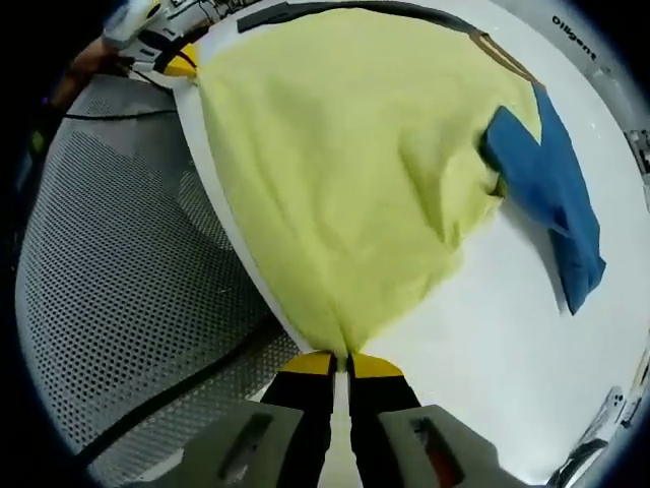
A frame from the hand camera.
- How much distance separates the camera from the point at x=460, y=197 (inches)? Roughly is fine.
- 4 inches
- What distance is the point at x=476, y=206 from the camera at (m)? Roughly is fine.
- 0.11 meters
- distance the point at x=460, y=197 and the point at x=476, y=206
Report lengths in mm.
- 14 millimeters
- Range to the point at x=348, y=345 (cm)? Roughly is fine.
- 12 centimeters
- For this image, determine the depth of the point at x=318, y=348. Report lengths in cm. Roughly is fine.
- 12 centimeters
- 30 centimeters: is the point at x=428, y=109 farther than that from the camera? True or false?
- False
